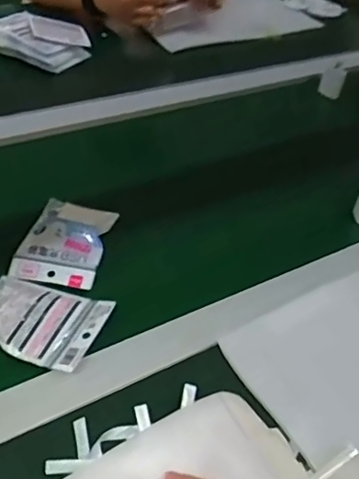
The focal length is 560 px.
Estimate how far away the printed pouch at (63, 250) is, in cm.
68.1
